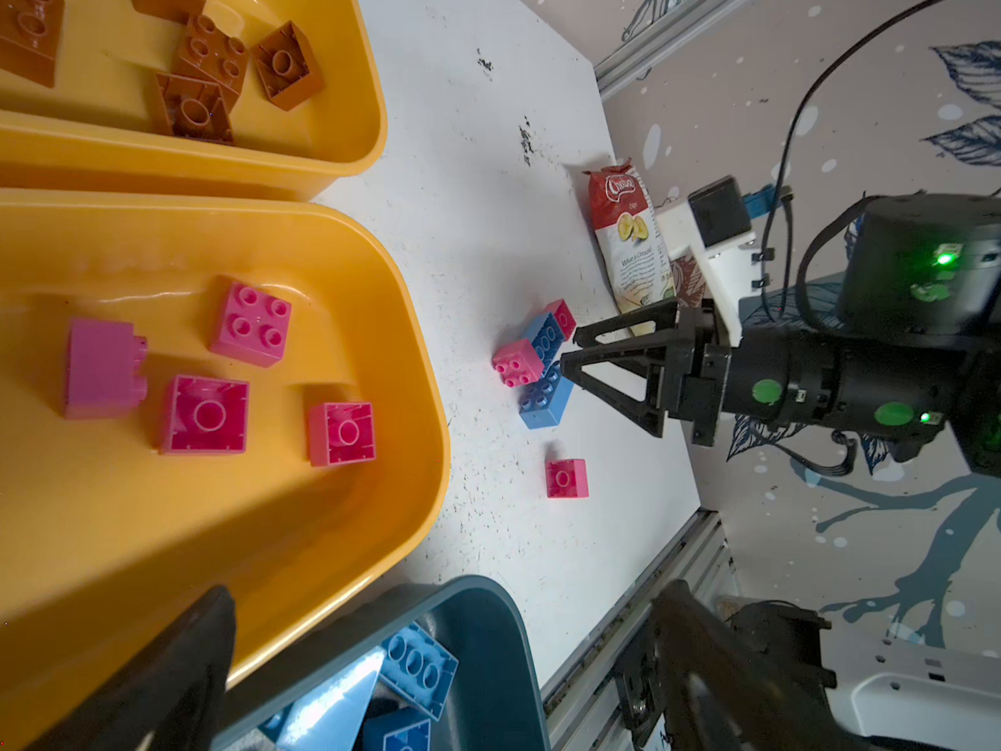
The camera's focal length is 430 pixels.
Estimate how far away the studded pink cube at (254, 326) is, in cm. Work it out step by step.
Physical size ~ 3.5 cm
Endpoints: (243, 360), (265, 294)
Size in pixels = sqrt((265 - 243)**2 + (360 - 294)**2) = 70 px
Depth = focal length * physical size / size in pixels = 430 * 3.5 / 70 = 21.5 cm
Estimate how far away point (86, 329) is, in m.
0.163
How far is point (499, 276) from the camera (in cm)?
41.7
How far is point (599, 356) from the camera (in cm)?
30.0
